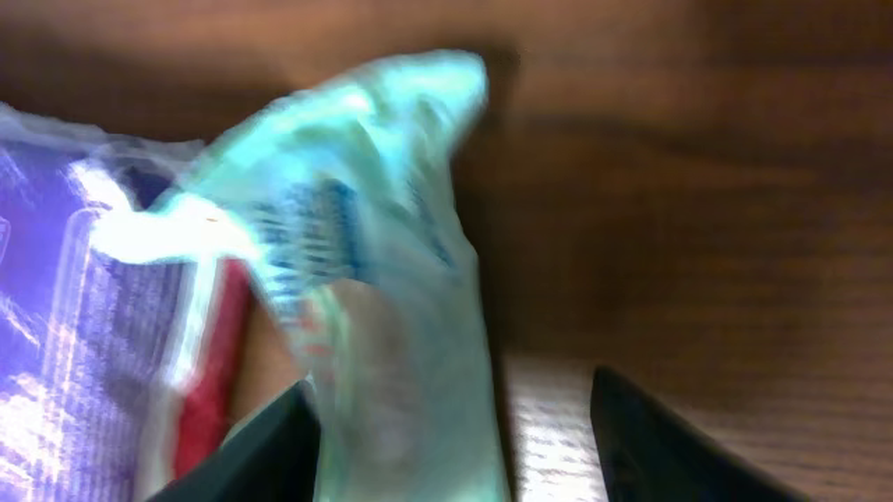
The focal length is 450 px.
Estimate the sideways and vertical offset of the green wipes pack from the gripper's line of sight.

Move the gripper 22 millimeters left and 46 millimeters up.

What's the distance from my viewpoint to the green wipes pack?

That's 80 millimeters.

